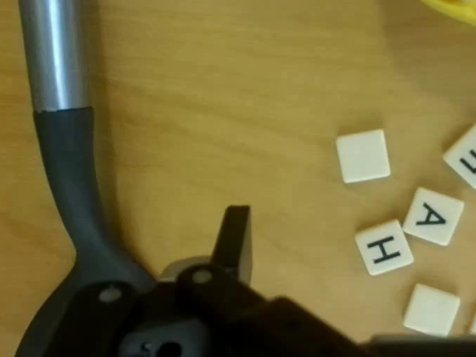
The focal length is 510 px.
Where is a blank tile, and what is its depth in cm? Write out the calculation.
Location: (430, 313)
Endpoints: (409, 303), (453, 319)
Size in pixels = √((453 − 409)² + (319 − 303)²) = 47 px
Actual size ≈ 1.8 cm
Distance from the camera = focal length × actual size / size in pixels = 510 × 1.8 / 47 = 19.5 cm
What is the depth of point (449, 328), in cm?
20.8
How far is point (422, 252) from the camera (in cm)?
20.7
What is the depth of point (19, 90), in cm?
22.0
